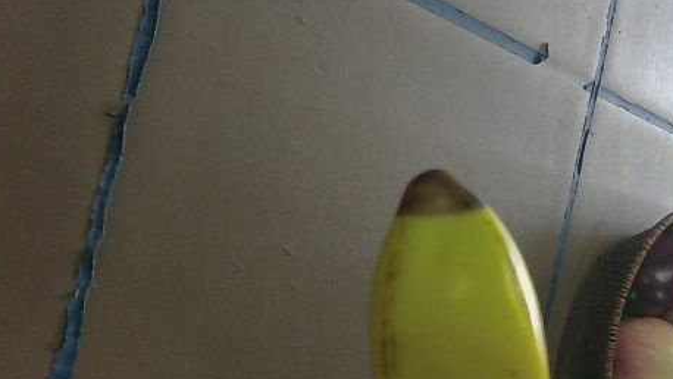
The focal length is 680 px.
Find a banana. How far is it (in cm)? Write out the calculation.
Pixel: (456, 319)
Edge pixels: (372, 338), (541, 325)
Size in pixels = √((541 - 372)² + (338 - 325)²) = 169 px
Real size ≈ 3.8 cm
Distance = focal length × real size / size in pixels = 680 × 3.8 / 169 = 15.3 cm
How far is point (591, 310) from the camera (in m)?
0.62
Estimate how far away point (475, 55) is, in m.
0.47
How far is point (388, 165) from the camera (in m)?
0.42
